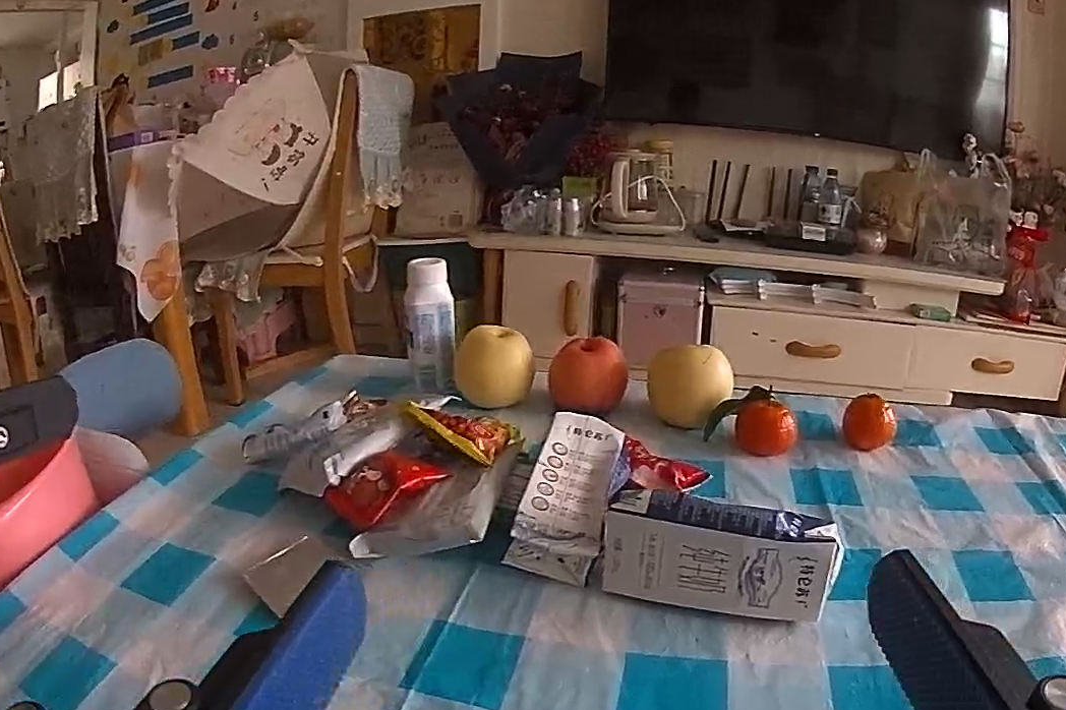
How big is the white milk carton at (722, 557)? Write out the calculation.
Physical span ≈ 13.3 cm
Edge pixels: (603, 537), (835, 576)
Span in the image = sqrt((835 - 603)^2 + (576 - 537)^2) = 235 px
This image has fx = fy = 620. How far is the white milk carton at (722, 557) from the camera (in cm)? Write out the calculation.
Distance from the camera = focal length * physical span / span in the image = 620 * 13.3 / 235 = 35.1 cm
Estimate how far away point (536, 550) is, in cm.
36.0
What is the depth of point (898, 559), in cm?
9.8
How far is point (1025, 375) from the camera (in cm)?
150.7
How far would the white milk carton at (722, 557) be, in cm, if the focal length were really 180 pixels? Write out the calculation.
Distance from the camera = focal length * physical span / span in the image = 180 * 13.3 / 235 = 10.2 cm
